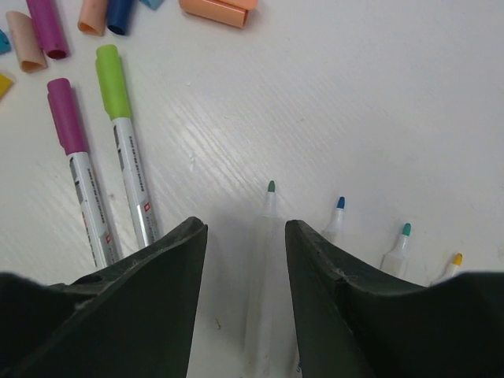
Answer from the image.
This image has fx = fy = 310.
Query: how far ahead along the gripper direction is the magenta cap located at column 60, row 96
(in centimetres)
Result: 5.9
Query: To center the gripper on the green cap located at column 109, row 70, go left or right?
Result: left
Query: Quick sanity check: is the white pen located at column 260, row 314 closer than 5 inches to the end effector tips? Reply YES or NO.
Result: YES
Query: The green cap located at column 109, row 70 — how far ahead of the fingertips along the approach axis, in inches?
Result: 2.9
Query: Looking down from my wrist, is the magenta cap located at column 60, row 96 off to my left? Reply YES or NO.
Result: YES
